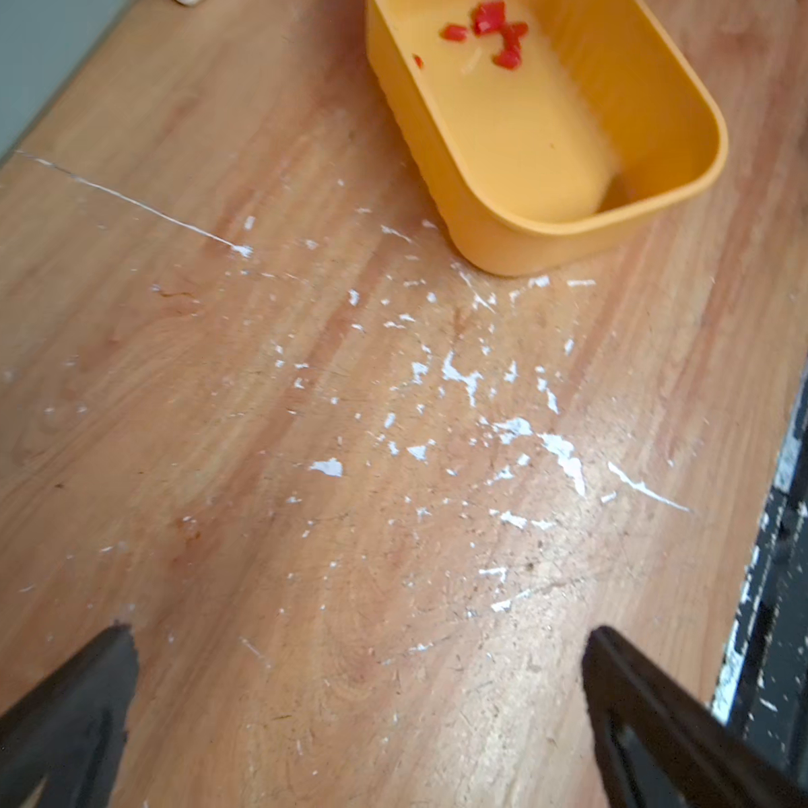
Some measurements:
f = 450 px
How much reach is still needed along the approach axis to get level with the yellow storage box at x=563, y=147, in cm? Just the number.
30.4
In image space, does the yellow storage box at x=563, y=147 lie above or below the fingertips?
above
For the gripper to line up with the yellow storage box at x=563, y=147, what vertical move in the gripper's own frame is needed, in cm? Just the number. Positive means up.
+8.7
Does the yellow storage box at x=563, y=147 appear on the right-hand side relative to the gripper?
yep
